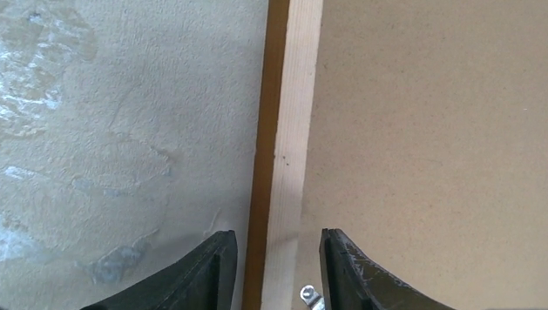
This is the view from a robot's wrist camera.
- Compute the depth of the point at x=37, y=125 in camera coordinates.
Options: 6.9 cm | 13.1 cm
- 13.1 cm
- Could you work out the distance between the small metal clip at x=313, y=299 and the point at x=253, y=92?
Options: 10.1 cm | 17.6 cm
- 10.1 cm
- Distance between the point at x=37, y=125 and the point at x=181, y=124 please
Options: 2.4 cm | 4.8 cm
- 4.8 cm
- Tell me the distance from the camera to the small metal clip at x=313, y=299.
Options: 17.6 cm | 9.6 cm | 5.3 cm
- 17.6 cm
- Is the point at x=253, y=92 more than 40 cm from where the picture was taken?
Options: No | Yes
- No
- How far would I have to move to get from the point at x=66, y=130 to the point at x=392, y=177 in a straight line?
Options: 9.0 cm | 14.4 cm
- 14.4 cm
